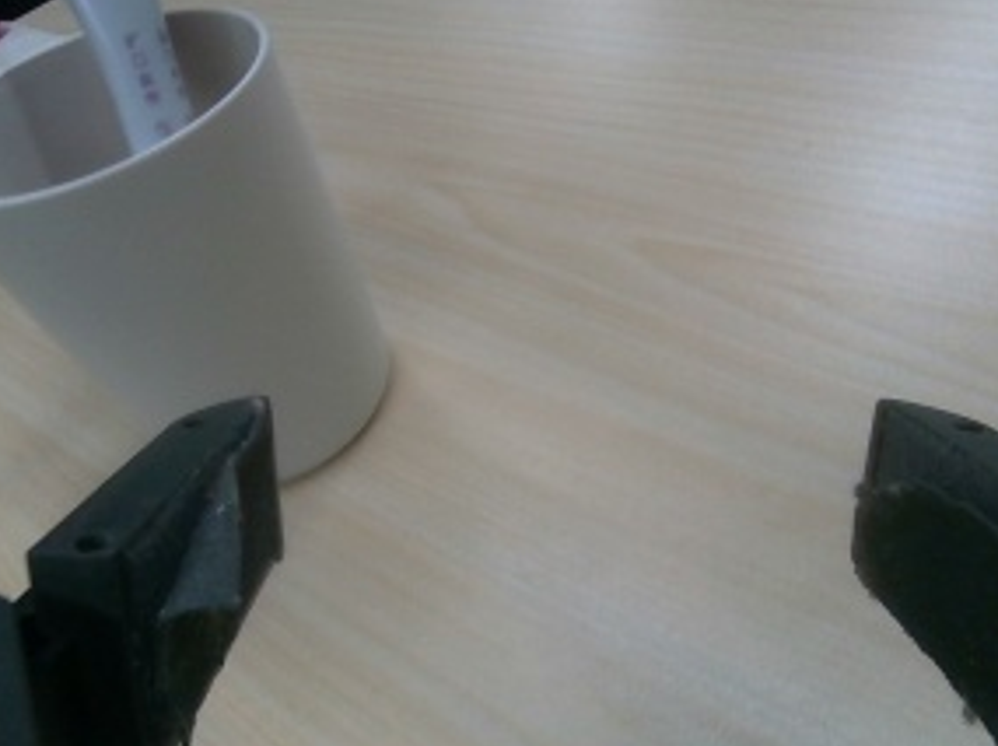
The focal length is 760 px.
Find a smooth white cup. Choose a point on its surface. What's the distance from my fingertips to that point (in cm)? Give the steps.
Where the fingertips would meet: pixel (556, 429), depth ≈ 11.2 cm
Smooth white cup: pixel (169, 253), depth ≈ 14.4 cm
Ahead = object depth - fingertip depth = 14.4 - 11.2 = 3.2 cm
Right of the fingertips ≈ -7.1 cm
Down from the fingertips ≈ -3.1 cm
Distance = sqrt(ahead^2 + right^2 + down^2) = sqrt(3.2^2 + (-7.1)^2 + (-3.1)^2) = 8.4 cm
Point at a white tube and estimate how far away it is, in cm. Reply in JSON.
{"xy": [138, 85], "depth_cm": 15.2}
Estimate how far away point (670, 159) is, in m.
0.26
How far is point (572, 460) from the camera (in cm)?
19.0
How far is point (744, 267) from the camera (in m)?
0.22
